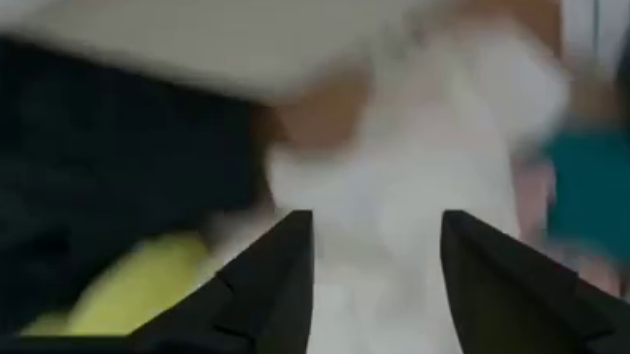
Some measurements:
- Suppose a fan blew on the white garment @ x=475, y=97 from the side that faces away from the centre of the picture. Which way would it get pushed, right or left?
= left
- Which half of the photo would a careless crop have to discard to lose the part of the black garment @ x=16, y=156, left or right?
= left
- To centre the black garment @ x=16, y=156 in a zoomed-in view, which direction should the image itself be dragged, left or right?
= right
